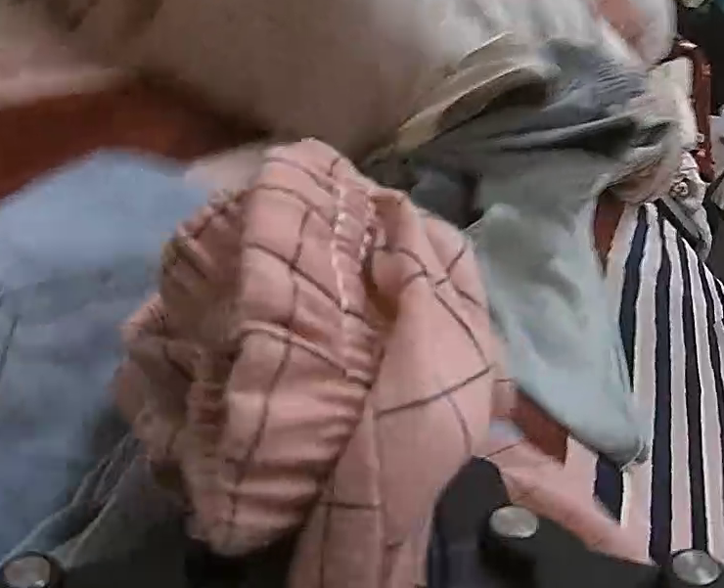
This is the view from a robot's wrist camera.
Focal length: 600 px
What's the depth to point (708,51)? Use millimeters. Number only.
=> 1746
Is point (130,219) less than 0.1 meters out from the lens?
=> no
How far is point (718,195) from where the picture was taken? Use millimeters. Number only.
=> 2044
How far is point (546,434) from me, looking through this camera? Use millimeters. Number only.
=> 367
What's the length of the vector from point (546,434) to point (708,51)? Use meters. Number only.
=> 2.007
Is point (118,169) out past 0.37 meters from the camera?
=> no
